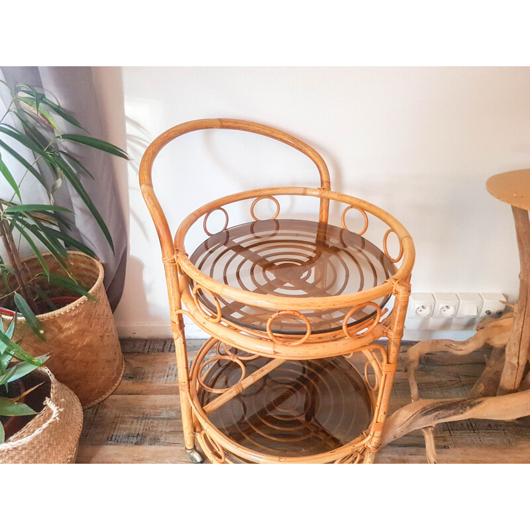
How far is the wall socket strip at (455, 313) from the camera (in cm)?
145.6
